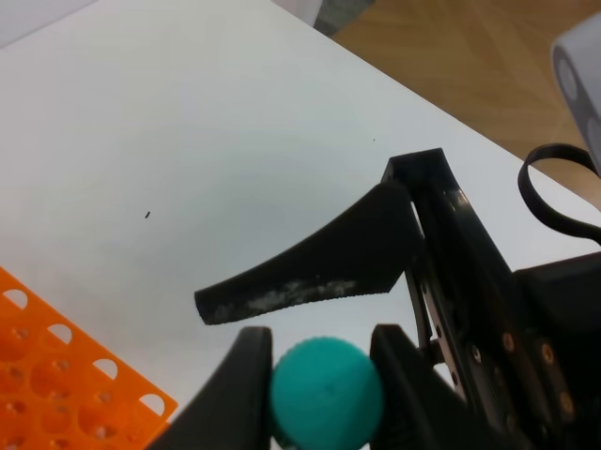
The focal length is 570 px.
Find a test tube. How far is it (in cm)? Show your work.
Pixel: (327, 394)
Edge pixels: (270, 393), (382, 393)
Apparent size = 382 - 270 = 112 px
Actual size ≈ 1.9 cm
Distance from the camera = focal length × actual size / apparent size = 570 × 1.9 / 112 = 9.7 cm
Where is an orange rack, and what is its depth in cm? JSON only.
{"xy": [55, 383], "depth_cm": 33.2}
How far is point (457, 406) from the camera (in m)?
0.08
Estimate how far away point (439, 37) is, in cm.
143.7
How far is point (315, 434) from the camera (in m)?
0.09
